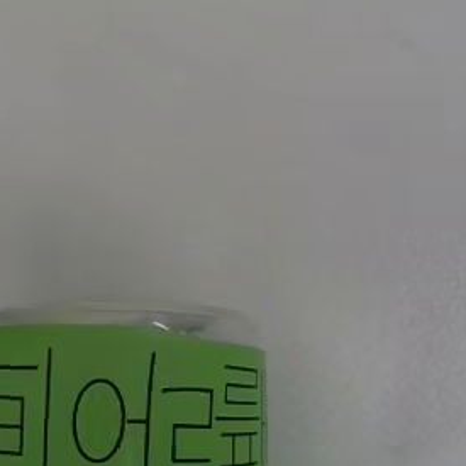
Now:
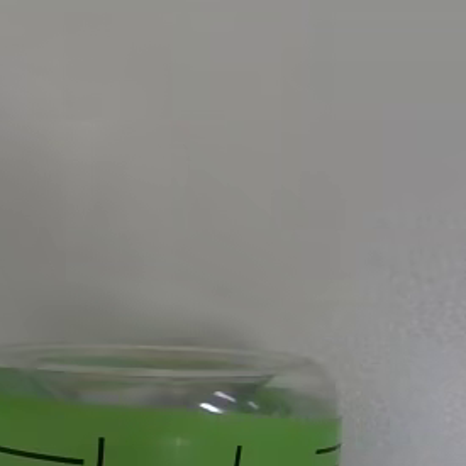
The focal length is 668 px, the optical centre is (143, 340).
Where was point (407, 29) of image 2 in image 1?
[279, 38]
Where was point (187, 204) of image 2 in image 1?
[105, 210]
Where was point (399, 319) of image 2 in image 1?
[293, 291]
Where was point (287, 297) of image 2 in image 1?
[196, 281]
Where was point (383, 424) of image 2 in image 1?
[288, 385]
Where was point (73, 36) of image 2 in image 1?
[1, 78]
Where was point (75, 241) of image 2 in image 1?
[15, 252]
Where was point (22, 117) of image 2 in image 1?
out of view
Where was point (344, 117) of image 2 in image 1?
[232, 120]
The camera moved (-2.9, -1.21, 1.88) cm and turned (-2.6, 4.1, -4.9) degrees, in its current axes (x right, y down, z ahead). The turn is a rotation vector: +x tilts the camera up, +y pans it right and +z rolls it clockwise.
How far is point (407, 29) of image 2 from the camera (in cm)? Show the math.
Match in image 1: (279, 38)
Lens distortion: small
With the camera's turn undone = (279, 38) rotated by (2.6, -4.1, 4.9) degrees = (259, 16)
Parallax in x = 259 - 407 = -148 px
Pixels from centre = 259 - 143 = 116 px
Depth = (focal length · move right - pixels from centre · move ahead) / parallax = (668 · (-2.9) - 116 · 1.88) / (-148) = (-1937.2 - 218.08) / (-148) = -2155.28 / (-148) = 14.6 cm
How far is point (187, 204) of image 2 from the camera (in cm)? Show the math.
Match in image 1: (105, 210)
Lens distortion: small
With the camera's turn undone = (105, 210) rotated by (2.6, -4.1, 4.9) degrees = (69, 172)
Parallax in x = 69 - 187 = -118 px
Pixels from centre = 69 - 143 = -74 px
Depth = (focal length · move right - pixels from centre · move ahead) / parallax = (668 · (-2.9) - (-74) · 1.88) / (-118) = (-1937.2 - (-139.12)) / (-118) = -1798.08 / (-118) = 15.2 cm
